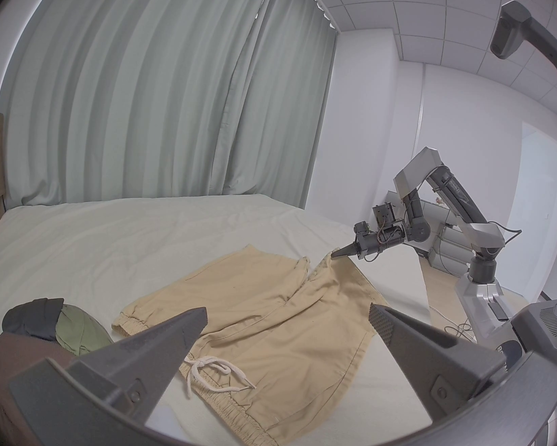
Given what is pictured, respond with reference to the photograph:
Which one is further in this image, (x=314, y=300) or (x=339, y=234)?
(x=339, y=234)

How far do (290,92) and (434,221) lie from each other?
252.5 cm

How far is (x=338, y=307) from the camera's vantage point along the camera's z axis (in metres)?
0.394

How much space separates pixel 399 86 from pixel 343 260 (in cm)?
297.8

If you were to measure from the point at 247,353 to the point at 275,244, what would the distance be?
46.5cm

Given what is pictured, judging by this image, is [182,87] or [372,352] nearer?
[372,352]

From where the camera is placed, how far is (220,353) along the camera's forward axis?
0.741ft

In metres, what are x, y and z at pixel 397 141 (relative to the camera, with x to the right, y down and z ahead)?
(1.695, -1.161, 2.055)

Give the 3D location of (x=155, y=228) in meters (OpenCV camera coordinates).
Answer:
(-0.472, 0.023, 0.594)

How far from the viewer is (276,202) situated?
5.072ft

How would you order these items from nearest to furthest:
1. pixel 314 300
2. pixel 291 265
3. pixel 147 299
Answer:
pixel 147 299 → pixel 314 300 → pixel 291 265

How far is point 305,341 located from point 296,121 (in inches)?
78.26

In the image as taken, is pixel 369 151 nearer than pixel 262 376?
No

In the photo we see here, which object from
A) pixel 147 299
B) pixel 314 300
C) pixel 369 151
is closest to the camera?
pixel 147 299

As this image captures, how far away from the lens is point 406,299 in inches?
18.28

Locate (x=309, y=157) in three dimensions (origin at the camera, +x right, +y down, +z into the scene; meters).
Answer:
(0.397, -0.837, 2.153)

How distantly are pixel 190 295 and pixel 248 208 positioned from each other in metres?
0.876

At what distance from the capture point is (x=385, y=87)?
5.254ft

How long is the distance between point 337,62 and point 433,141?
5.651 ft

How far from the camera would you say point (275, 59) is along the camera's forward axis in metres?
1.218

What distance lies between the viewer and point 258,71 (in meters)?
1.170

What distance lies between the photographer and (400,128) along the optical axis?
199.1 cm

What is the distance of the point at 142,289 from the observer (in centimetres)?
31.3
